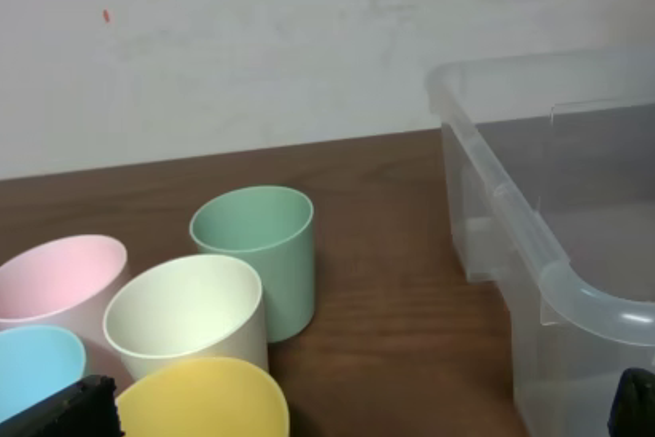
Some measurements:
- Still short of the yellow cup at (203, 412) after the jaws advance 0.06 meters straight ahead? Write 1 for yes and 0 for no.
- 1
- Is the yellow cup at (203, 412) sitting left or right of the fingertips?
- Left.
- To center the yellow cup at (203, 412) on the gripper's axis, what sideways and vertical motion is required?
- Left 0.066 meters, then down 0.104 meters.
